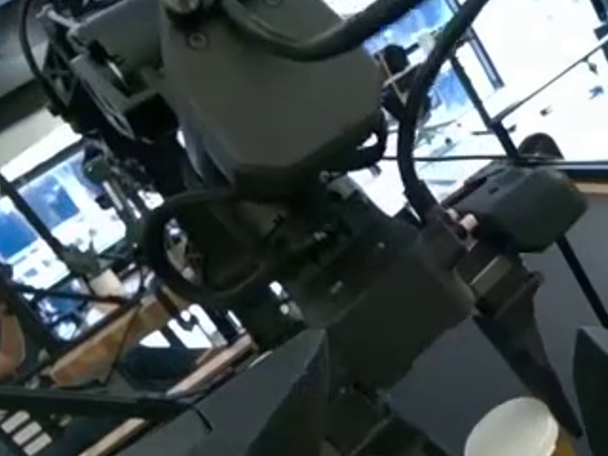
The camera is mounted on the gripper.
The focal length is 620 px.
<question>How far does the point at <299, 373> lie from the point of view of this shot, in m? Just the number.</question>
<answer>0.087</answer>
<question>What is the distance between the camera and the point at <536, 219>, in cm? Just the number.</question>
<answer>24.5</answer>
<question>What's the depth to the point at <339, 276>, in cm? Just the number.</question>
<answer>23.5</answer>
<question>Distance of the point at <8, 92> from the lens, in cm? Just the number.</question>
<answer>385.5</answer>
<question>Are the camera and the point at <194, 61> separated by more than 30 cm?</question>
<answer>No.</answer>
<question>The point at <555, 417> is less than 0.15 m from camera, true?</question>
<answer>No.</answer>
